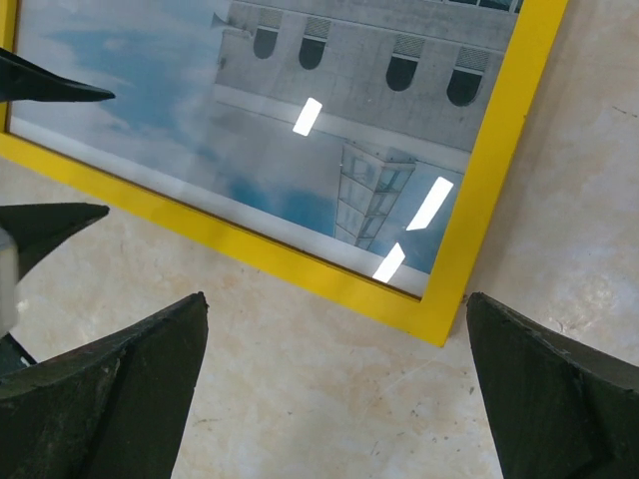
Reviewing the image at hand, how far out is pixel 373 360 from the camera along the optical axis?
0.281 metres

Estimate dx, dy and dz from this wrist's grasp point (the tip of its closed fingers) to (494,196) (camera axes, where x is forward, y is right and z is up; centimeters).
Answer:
(7.8, 8.8, 4.5)

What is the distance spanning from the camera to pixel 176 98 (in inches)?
12.61

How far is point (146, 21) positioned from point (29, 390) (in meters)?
0.329

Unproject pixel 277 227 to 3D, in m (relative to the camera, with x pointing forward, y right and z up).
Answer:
(0.297, -0.028, 0.008)

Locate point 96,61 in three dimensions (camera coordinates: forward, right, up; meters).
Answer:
(0.353, -0.176, 0.141)

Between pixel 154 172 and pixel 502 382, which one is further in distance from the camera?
pixel 154 172

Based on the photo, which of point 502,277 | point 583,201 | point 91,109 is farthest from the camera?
point 91,109

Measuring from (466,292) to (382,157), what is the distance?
0.316 feet

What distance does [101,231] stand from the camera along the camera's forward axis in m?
0.379

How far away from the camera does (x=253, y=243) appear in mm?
297

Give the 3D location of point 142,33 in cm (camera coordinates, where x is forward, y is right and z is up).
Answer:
(33.1, -13.2, 15.4)

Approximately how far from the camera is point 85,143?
1.200ft

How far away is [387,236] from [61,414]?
0.211m

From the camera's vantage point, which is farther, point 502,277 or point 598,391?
point 502,277

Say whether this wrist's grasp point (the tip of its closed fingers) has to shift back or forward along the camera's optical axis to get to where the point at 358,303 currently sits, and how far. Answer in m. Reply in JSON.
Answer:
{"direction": "forward", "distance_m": 0.118}

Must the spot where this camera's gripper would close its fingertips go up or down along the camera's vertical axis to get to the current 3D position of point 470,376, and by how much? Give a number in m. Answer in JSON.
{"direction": "down", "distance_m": 0.062}

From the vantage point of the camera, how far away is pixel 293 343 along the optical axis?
0.306 metres

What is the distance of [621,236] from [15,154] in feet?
1.560

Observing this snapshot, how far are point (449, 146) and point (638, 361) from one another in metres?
0.154

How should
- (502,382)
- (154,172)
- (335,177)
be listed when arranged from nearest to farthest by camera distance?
(502,382) < (335,177) < (154,172)

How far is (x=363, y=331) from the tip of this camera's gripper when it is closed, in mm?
140

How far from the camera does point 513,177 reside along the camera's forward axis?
0.233 m

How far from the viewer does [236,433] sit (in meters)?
0.337

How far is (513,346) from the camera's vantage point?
105mm

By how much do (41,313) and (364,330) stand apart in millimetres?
328
